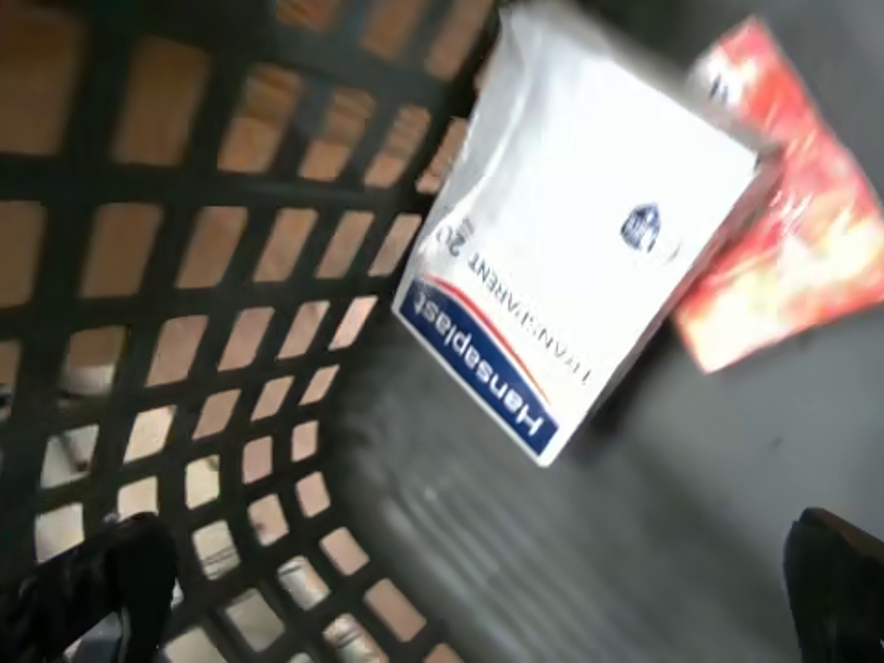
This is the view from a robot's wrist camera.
- Is the pointing axis of your fingers within 2 cm of the white Hansaplast box at pixel (584,260)?
A: Yes
B: No
- B
- After a 5 cm push forward along its pointing axis, is the end effector still shy of the white Hansaplast box at pixel (584,260)?
A: Yes
B: No
- A
- How far does the TCP still need to travel forward to reach the level of the red packet at pixel (796,205)?
A: 8.6 cm
B: 14.9 cm
- A
- I need to line up with the red packet at pixel (796,205). How far sideways?
A: right by 8.3 cm
B: left by 8.3 cm
- A
